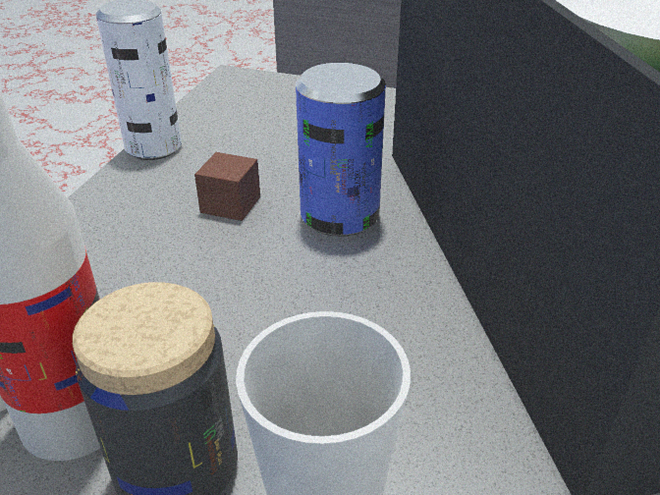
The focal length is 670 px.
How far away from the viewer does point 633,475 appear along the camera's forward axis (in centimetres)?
33.6

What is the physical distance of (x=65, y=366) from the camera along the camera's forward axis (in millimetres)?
339

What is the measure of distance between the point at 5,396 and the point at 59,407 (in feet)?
0.090

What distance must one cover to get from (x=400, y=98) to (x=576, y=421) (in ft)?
1.123

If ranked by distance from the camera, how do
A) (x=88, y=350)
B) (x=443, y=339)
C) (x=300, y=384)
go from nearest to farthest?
(x=88, y=350) < (x=300, y=384) < (x=443, y=339)

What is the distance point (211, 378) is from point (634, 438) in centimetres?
20.2

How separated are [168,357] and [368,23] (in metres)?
0.763

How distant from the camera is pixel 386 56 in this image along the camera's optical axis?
96.7 centimetres

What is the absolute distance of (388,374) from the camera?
0.965ft

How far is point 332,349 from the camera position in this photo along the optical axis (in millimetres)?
310

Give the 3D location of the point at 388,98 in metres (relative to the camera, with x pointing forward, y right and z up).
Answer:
(0.746, 0.065, 0.166)

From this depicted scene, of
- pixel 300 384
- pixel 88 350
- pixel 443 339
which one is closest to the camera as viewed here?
pixel 88 350

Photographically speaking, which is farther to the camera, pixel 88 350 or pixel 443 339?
pixel 443 339

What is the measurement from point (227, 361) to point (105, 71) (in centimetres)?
236.7

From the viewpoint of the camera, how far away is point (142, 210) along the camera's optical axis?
57.0 centimetres

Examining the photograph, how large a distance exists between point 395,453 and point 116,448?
0.494 ft

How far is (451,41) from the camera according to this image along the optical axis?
1.480 ft

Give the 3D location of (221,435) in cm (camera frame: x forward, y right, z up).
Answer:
(33.2, -5.3, -9.2)

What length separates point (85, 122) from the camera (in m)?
2.218

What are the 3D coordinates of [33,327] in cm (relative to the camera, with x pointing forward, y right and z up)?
(31.8, -13.7, -3.7)

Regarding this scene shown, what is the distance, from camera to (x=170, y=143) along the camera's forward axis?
63.3cm
